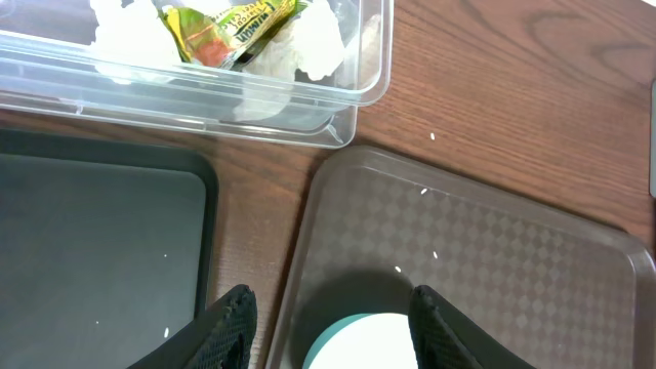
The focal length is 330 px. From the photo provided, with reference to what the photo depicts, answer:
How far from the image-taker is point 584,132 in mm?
384

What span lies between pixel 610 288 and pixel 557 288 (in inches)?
3.03

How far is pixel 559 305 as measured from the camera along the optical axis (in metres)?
0.338

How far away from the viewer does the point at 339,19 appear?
25.7 cm

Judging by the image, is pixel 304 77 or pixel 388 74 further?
pixel 304 77

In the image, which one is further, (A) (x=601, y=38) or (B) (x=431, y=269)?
(A) (x=601, y=38)

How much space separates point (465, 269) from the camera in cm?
31.0

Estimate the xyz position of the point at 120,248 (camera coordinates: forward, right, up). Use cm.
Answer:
(22.9, -14.6, -4.4)

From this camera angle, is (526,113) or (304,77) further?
(526,113)

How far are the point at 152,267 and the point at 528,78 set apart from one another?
411mm

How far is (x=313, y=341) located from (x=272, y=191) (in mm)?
123

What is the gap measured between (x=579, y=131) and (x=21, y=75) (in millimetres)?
521

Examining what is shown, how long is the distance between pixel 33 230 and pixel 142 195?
0.068 metres

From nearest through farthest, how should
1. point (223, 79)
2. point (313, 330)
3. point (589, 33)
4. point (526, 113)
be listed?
point (223, 79) → point (313, 330) → point (526, 113) → point (589, 33)

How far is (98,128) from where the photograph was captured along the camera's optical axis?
0.780ft

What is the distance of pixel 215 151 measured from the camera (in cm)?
26.0

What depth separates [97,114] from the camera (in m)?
0.236

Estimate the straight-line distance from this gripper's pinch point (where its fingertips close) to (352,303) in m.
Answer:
0.192

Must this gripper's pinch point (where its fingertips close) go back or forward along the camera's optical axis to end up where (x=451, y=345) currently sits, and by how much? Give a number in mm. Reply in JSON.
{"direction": "back", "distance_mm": 29}

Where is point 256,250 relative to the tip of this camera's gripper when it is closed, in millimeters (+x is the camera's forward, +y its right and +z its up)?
(165, -57, -18)

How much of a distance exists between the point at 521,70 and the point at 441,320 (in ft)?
1.253

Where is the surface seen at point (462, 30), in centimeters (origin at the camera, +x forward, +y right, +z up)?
(34.8, 13.8, 16.3)

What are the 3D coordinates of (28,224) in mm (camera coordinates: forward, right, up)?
(215, -198, -26)

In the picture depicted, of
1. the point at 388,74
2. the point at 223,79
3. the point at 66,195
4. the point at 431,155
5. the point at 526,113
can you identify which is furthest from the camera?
the point at 526,113

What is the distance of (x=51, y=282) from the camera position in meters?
0.216

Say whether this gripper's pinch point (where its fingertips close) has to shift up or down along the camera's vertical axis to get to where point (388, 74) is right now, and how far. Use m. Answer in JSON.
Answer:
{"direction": "up", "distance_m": 0.098}

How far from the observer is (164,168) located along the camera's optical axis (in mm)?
243
